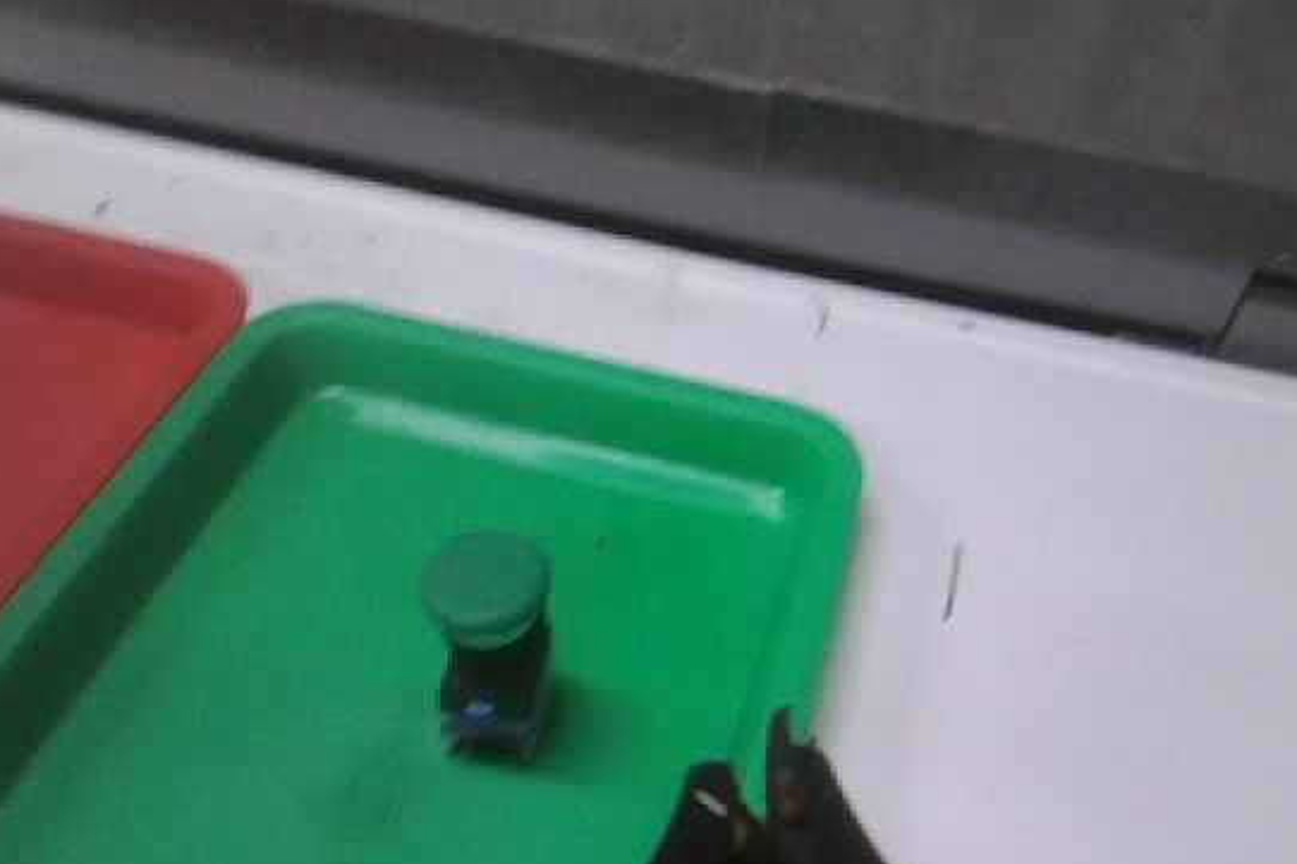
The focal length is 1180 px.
(1) Checking: how far is the green button seen at (489, 577) from my camera right now (m)?
Solution: about 0.344m
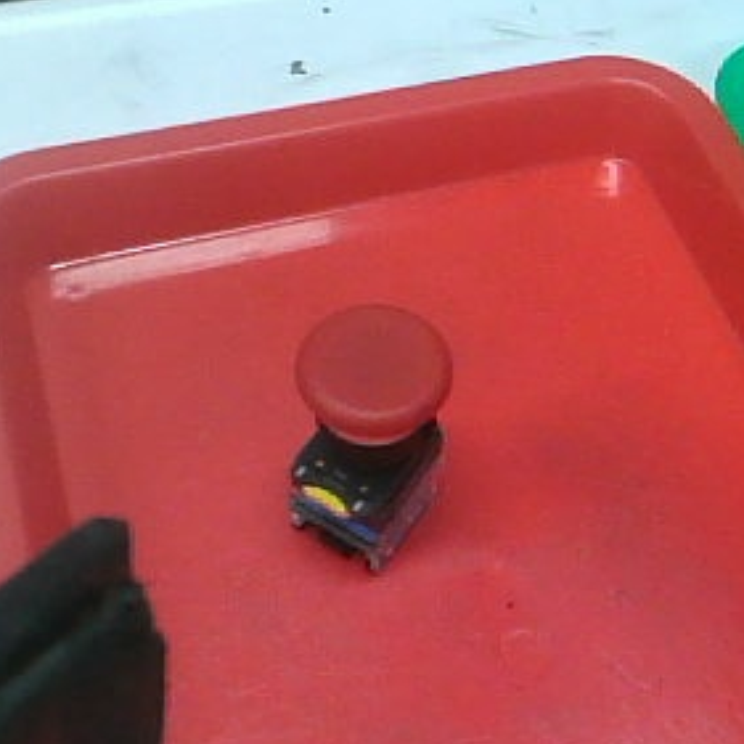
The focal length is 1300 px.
(2) Checking: how far is the red button seen at (374, 366) from my camera right now (m)?
Solution: about 0.316m
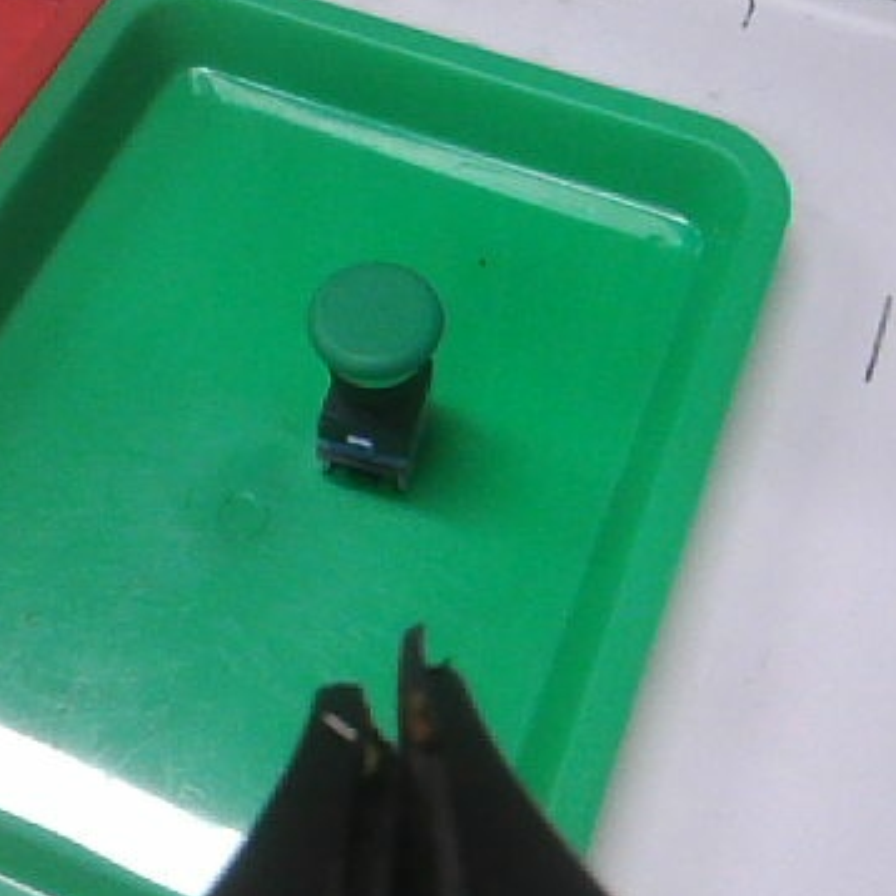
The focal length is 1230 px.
(3) Checking: how far is the green button seen at (374, 311) from my camera right now (m)?
Solution: about 0.338m
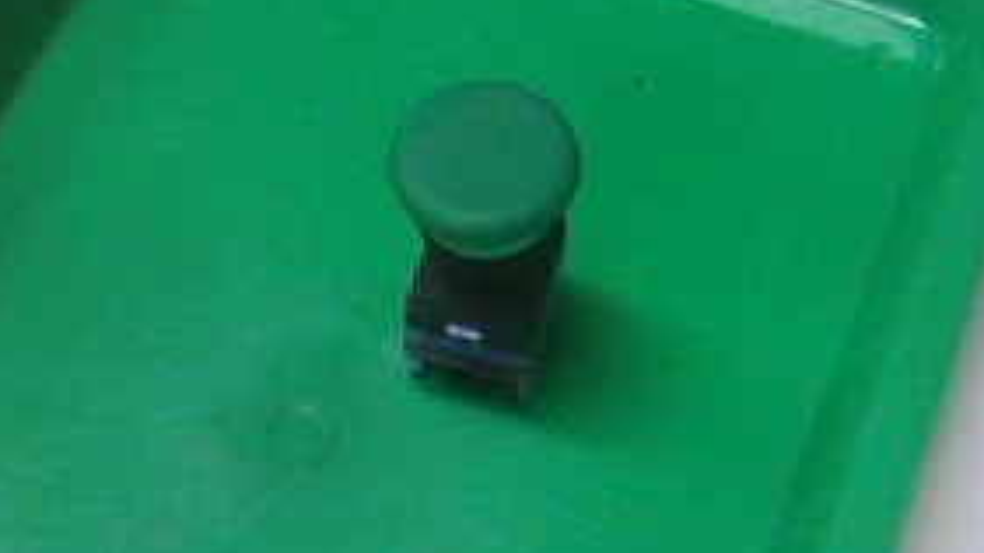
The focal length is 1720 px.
(4) Checking: how far is the green button seen at (484, 159) from my camera right now (m)?
Solution: about 0.336m
